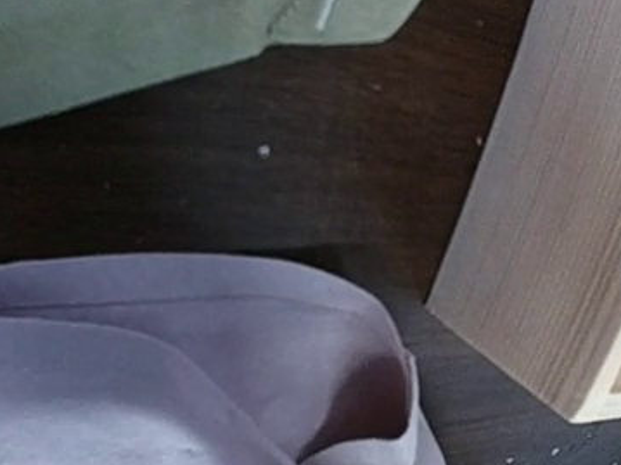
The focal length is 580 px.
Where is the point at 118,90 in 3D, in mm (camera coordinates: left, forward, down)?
(29, 83, -21)

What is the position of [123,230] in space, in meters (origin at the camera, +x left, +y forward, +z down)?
(0.032, 0.098, 0.000)

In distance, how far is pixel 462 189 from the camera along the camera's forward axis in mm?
128

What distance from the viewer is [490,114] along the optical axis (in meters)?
0.124

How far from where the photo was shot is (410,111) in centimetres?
11.5

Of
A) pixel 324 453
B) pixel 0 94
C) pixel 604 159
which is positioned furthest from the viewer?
pixel 324 453

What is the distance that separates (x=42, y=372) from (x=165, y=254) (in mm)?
30

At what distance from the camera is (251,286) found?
10.9cm

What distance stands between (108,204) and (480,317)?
78mm

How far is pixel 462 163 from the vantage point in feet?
0.412

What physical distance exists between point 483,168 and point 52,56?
0.298ft

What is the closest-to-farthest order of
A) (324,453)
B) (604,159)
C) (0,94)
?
(0,94) → (604,159) → (324,453)

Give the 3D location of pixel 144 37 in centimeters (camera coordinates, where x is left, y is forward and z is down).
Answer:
(2.5, 8.1, -2.9)

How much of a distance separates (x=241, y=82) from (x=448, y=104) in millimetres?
46

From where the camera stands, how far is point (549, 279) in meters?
0.106

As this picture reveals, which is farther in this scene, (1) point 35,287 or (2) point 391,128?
(2) point 391,128

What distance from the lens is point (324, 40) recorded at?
0.086 meters

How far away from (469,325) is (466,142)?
0.040 meters

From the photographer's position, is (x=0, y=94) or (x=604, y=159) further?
(x=604, y=159)

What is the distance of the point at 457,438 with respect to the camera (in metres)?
0.162

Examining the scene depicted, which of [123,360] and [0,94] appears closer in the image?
[0,94]

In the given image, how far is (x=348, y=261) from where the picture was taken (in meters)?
0.121

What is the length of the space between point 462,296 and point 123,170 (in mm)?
76
